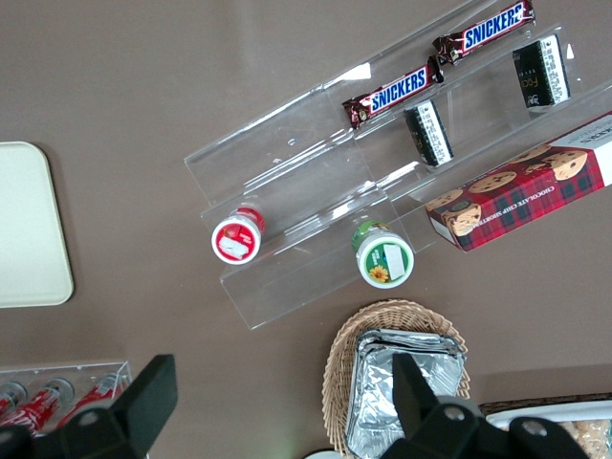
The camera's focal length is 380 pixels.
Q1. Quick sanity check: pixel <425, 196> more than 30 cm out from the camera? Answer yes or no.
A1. Yes

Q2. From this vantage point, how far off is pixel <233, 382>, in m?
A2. 0.654 m.

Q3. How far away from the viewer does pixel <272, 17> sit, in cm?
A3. The camera is 52.7 cm from pixel <272, 17>.

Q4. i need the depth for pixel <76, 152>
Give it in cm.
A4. Somewhere near 56.1 cm.

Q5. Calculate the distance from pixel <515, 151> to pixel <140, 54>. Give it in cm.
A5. ~55.9 cm

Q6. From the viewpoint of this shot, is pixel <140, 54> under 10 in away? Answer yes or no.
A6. No

